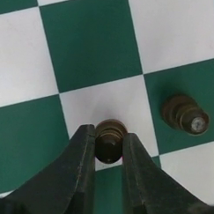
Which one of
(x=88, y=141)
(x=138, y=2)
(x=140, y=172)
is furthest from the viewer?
(x=138, y=2)

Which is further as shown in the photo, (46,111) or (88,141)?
(46,111)

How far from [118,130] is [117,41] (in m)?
0.038

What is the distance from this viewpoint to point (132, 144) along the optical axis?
124 millimetres

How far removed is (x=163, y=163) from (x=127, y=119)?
2.6cm

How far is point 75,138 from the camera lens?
131mm

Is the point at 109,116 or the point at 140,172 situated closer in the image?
the point at 140,172

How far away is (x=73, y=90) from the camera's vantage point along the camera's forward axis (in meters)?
0.162

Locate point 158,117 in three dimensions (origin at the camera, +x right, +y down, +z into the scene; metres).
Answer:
(0.023, 0.005, 0.168)

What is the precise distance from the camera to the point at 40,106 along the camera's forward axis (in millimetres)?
162

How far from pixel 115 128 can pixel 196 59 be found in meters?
0.047

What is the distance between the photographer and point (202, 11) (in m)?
0.161

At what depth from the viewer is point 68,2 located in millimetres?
155

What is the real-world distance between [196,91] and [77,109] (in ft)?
0.172

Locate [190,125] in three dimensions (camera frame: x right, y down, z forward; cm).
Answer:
(3.1, 0.7, 14.3)

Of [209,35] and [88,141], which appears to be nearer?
[88,141]

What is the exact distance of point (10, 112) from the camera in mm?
161

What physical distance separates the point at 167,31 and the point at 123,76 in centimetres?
2.7

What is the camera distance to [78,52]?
15.9 centimetres

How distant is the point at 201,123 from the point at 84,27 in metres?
0.062

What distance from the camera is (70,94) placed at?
16.2cm

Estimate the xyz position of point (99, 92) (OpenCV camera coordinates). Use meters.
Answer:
(-0.003, -0.006, 0.163)

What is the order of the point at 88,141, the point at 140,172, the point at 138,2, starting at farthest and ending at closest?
the point at 138,2 → the point at 88,141 → the point at 140,172
